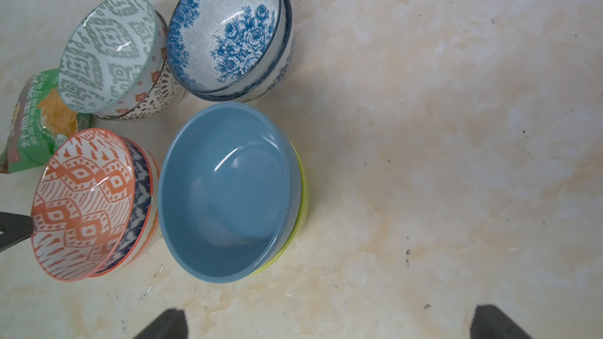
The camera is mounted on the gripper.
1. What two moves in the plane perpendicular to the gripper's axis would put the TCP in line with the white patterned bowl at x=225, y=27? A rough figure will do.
Go 10 cm to the left and 5 cm up.
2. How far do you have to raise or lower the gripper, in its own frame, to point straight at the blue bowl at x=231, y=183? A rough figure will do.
The up/down move of the end effector in its own frame that lines it up with the blue bowl at x=231, y=183 is 5 cm down.
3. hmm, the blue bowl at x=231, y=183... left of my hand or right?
left
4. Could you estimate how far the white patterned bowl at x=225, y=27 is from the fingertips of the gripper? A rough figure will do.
Distance is 27 cm.
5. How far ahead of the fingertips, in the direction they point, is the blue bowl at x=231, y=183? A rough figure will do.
Roughly 14 cm.
